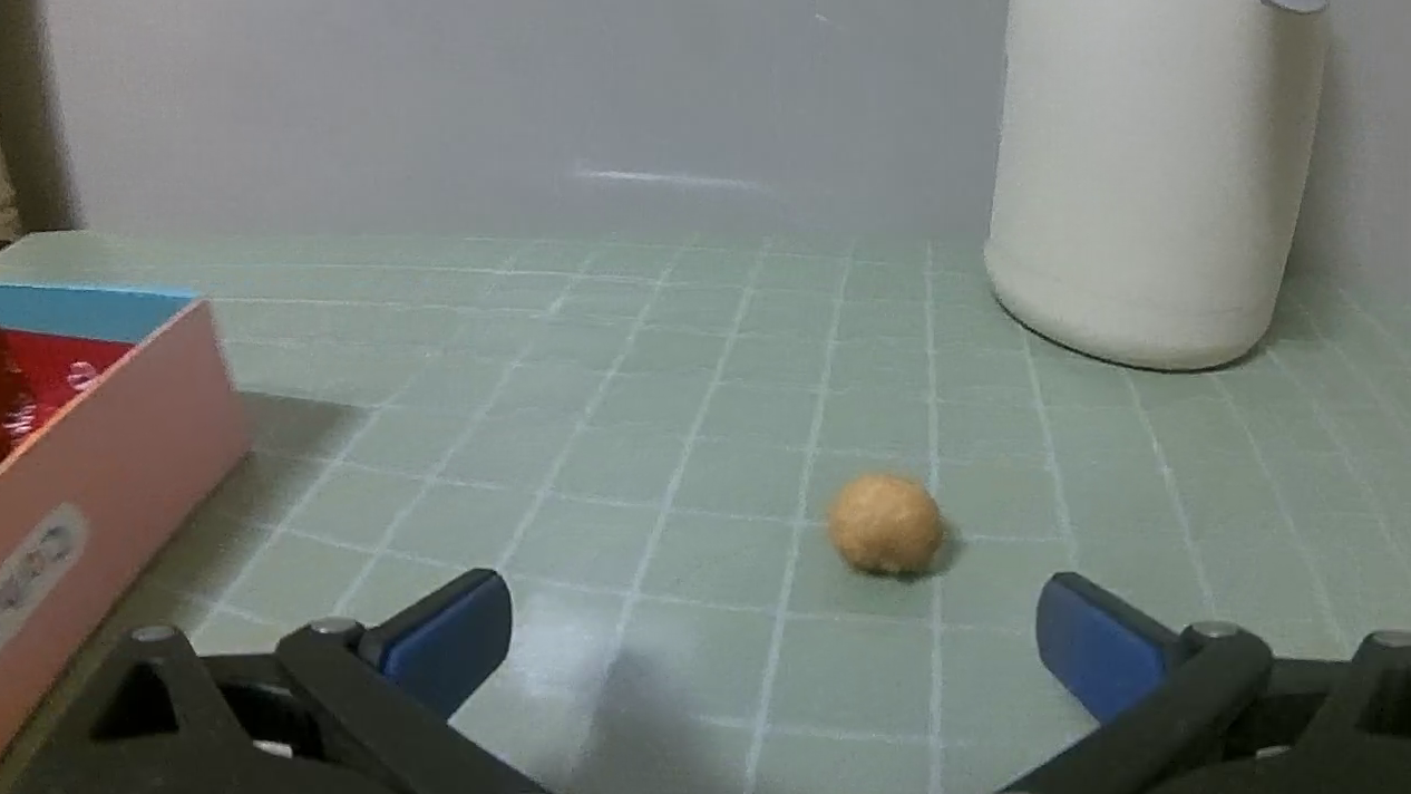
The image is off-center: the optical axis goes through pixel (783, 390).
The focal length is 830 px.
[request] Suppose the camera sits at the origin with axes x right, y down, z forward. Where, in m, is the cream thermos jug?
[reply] [0.126, -0.104, 0.244]
